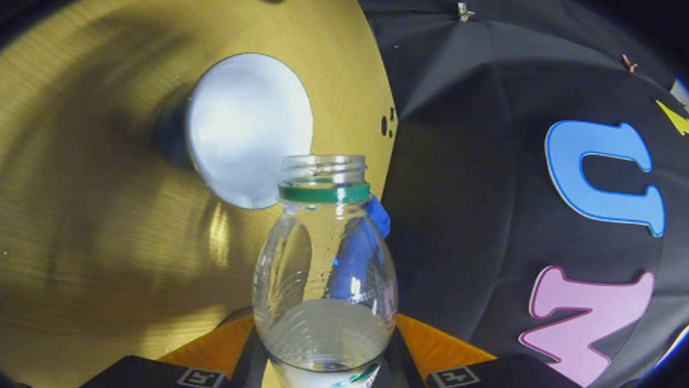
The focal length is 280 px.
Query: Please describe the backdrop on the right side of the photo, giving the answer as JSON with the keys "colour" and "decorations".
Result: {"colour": "black", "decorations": "large colourful letters"}
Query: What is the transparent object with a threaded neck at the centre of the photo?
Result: A clear bottle.
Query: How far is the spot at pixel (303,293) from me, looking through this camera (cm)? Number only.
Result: 9.3
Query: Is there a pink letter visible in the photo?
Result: Yes, there is.
